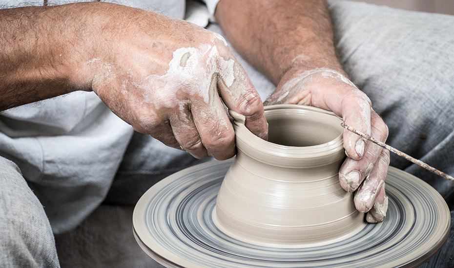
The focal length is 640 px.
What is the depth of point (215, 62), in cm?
68.0
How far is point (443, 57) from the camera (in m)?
0.901
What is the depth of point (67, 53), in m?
0.727
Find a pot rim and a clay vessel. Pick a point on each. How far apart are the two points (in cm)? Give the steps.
Pot rim: pixel (284, 150), depth ~ 67.7 cm
Clay vessel: pixel (287, 181), depth ~ 69.1 cm
Difference in the image plane ~ 3.4 cm
Depth difference = 69.1 - 67.7 = 1.4 cm
Total distance = sqrt(difference in the image plane**2 + depth difference**2) = sqrt(3.4**2 + 1.4**2) = 3.7 cm
